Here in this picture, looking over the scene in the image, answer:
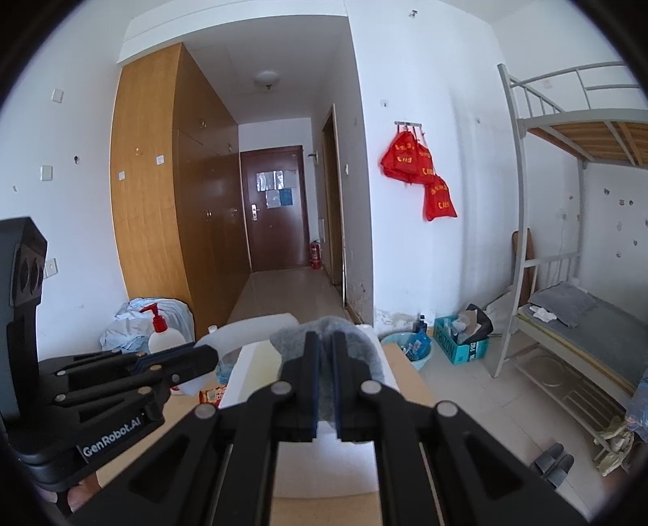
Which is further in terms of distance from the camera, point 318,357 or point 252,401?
point 318,357

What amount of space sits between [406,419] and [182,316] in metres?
1.698

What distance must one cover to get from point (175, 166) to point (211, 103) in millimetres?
1234

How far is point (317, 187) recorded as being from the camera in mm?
3639

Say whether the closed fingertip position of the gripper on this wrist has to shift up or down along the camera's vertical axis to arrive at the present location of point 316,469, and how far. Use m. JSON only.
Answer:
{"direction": "down", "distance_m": 0.155}

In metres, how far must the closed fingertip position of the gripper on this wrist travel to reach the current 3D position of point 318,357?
0.028

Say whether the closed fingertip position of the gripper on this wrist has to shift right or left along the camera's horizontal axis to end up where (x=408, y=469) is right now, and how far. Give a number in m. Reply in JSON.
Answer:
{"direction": "right", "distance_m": 0.019}

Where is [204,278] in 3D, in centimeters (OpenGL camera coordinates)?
(-99.0, -3.0, -187.8)

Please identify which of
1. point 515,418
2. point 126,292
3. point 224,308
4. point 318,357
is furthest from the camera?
point 224,308

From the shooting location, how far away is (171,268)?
1.482 m

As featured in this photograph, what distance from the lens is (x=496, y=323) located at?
1.484 m

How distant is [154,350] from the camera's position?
36.8cm

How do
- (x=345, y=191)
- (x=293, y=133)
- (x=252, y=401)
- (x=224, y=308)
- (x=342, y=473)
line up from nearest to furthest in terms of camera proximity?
(x=252, y=401), (x=342, y=473), (x=345, y=191), (x=224, y=308), (x=293, y=133)

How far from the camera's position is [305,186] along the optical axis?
12.569 ft

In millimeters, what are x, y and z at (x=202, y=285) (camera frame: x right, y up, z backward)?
(-973, -83, -1809)

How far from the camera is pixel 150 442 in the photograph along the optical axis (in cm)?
24.9

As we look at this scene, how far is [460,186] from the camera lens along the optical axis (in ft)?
4.927

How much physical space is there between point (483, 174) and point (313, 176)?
2.810 m

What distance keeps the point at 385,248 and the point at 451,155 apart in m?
0.843

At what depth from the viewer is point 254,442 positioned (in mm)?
54

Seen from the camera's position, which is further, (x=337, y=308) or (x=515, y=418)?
(x=337, y=308)

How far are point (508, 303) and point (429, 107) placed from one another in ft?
5.157

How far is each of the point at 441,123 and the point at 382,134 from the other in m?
0.491

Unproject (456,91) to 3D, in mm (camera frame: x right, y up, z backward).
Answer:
(990, 1387, -1280)

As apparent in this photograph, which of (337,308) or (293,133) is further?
(293,133)

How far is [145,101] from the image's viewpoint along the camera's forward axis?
1.091 metres

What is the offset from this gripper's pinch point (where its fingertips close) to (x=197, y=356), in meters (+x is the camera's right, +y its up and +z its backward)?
(-0.081, -0.014, -0.005)
